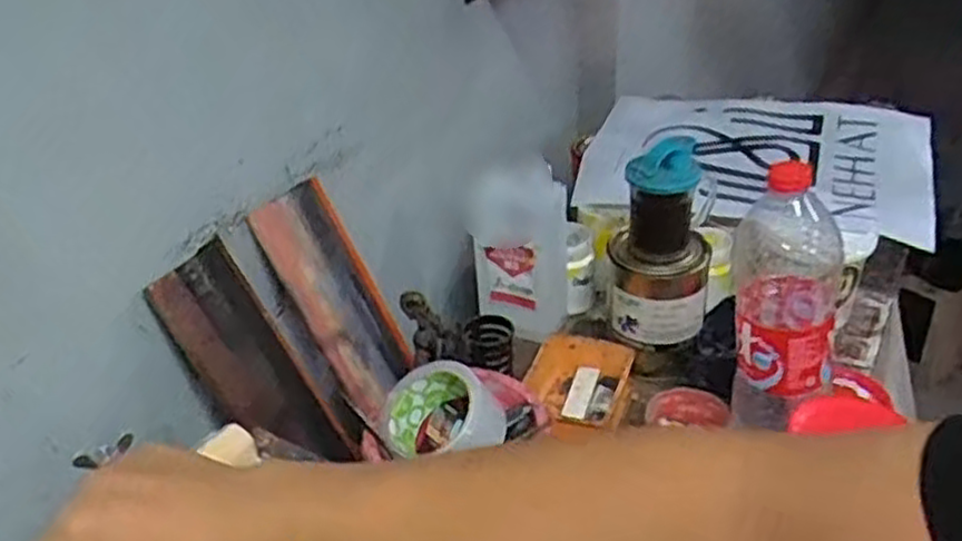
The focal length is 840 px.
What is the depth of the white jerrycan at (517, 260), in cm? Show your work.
Edges: (536, 157), (534, 341)
Physical span ≈ 21.3 cm
Span in pixels = √((536 − 534)² + (341 − 157)²) = 184 px
Depth = focal length × physical span / span in pixels = 840 × 21.3 / 184 = 97.2 cm
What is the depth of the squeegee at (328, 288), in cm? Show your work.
Edges: (258, 206), (380, 426)
Physical span ≈ 24.5 cm
Span in pixels = √((380 − 258)² + (426 − 206)²) = 252 px
Depth = focal length × physical span / span in pixels = 840 × 24.5 / 252 = 81.7 cm
